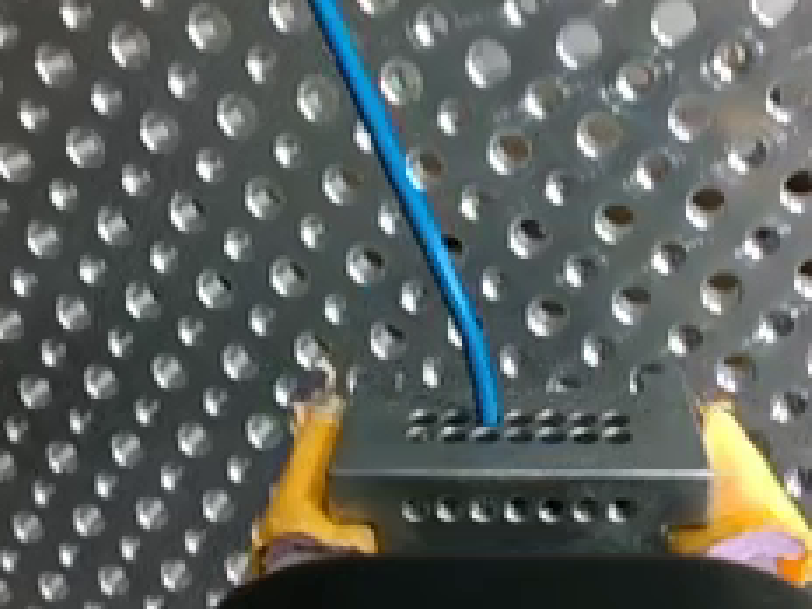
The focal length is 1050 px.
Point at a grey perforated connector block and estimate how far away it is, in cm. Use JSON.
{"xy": [572, 481], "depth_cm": 11.1}
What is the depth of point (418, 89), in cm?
23.1
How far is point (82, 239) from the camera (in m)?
0.261
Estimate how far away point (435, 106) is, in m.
0.232
